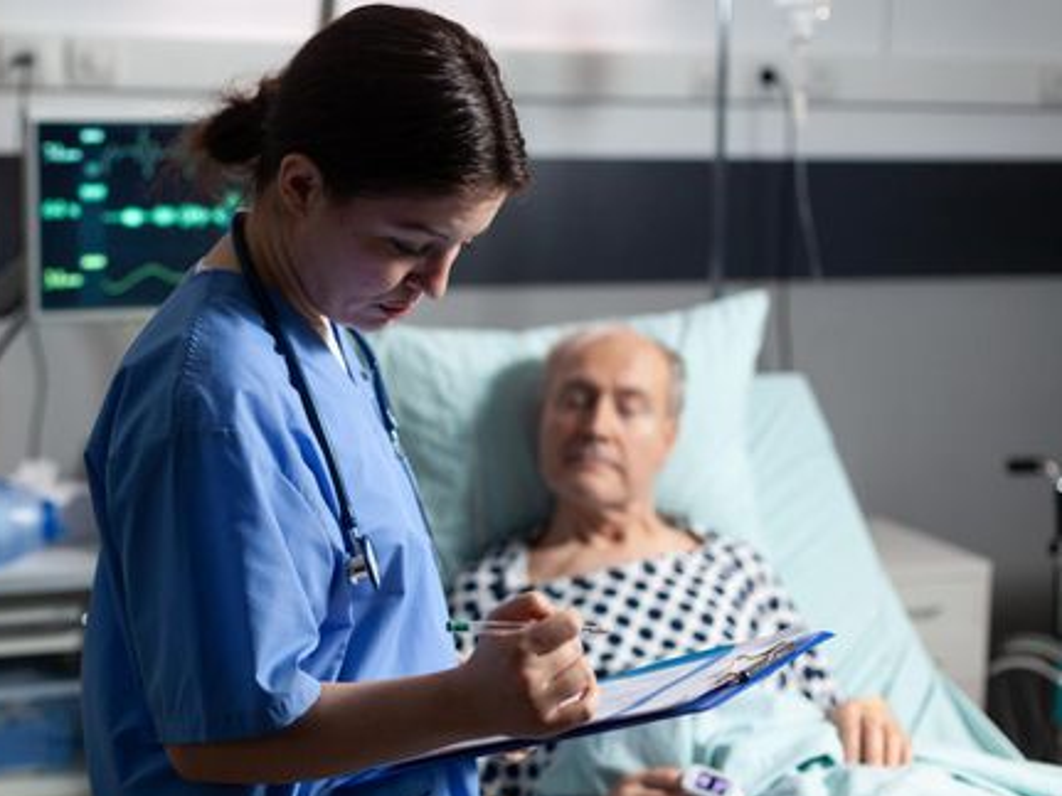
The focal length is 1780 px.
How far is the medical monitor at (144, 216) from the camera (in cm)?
265.4
